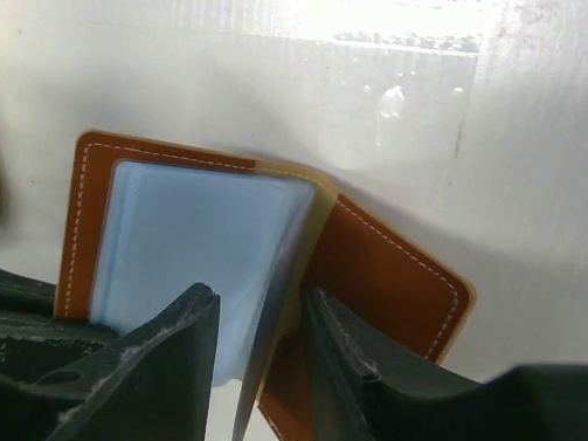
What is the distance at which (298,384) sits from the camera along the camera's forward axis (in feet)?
0.577

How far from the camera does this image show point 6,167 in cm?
25.7

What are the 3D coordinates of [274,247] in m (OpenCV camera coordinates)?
(-0.007, 0.009, 0.158)

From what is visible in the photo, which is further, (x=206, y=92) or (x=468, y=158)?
(x=206, y=92)

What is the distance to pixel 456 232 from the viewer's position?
16.2 centimetres

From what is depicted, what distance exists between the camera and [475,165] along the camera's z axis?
155 mm

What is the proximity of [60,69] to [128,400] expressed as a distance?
211mm

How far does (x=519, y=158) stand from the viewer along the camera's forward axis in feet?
0.489

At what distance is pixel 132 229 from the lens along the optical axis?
143 millimetres

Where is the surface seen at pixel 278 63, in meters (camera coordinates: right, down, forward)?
(-0.006, -0.059, 0.175)

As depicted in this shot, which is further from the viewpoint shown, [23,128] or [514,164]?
[23,128]

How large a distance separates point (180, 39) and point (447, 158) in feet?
0.383

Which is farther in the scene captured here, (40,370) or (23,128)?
(23,128)

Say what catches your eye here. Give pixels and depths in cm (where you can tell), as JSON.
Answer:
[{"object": "pale blue panel", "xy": [194, 243], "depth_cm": 15.0}, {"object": "thin pale leaf", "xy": [247, 405]}]

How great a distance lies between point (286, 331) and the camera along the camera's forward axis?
17.9 cm

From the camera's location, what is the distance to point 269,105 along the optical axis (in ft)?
0.592

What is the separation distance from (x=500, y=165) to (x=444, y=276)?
0.132 ft

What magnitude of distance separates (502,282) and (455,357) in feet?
0.112
